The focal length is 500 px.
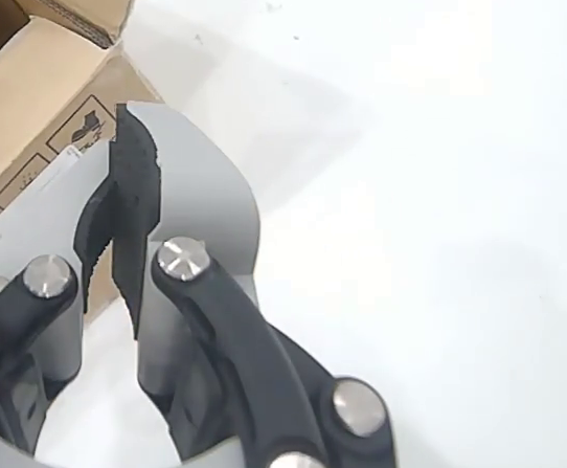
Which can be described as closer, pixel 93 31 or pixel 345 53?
pixel 93 31

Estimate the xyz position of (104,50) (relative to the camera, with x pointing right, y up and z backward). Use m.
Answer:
(-0.083, 0.085, -0.217)

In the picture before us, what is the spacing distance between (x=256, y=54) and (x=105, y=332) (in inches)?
9.30

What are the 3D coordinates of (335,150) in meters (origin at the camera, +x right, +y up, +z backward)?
(0.033, 0.055, -0.350)

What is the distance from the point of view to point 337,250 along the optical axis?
1.083 feet

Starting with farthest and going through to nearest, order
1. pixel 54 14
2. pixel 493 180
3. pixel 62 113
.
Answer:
pixel 493 180, pixel 54 14, pixel 62 113

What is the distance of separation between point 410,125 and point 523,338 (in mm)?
133

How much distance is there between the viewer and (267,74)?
379mm

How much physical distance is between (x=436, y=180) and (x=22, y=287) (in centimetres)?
28.9

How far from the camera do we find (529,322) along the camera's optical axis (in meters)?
0.300

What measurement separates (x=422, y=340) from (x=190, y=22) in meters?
0.298

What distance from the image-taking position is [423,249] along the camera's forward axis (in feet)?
1.054

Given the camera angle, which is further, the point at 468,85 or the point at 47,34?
the point at 468,85

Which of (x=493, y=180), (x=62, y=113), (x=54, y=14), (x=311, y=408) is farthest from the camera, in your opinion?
(x=493, y=180)

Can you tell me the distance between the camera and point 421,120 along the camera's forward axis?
0.344 meters

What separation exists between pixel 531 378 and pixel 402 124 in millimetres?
154

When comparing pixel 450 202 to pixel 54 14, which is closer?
pixel 54 14

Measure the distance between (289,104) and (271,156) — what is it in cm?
4.3

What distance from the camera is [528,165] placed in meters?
0.323

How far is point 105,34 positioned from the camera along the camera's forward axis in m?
0.226

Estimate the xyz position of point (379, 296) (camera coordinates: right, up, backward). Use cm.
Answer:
(5.0, -3.4, -31.8)

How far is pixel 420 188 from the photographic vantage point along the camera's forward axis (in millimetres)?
332

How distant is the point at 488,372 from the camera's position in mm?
297
